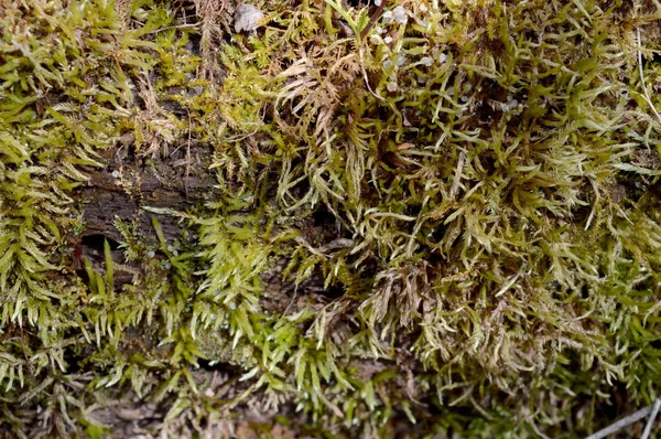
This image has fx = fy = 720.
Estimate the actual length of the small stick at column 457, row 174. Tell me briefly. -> Maybe 0.012 m.
